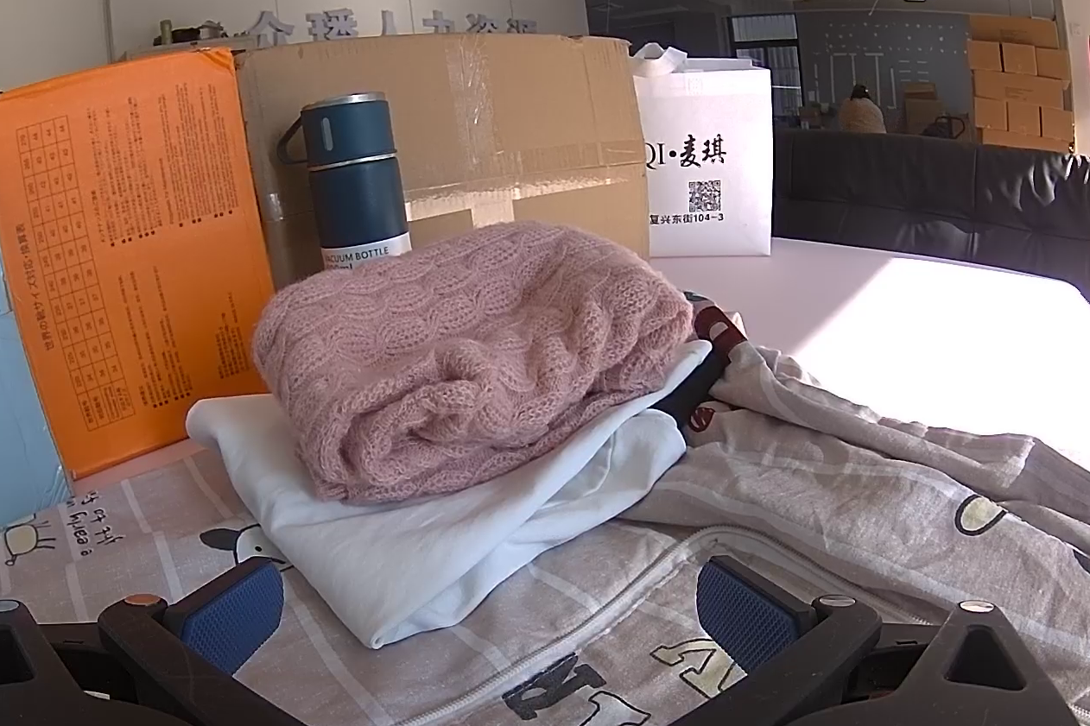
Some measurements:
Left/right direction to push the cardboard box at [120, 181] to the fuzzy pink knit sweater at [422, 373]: right.
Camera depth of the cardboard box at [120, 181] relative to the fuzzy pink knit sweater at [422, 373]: farther.
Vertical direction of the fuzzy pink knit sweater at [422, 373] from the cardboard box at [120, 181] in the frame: down
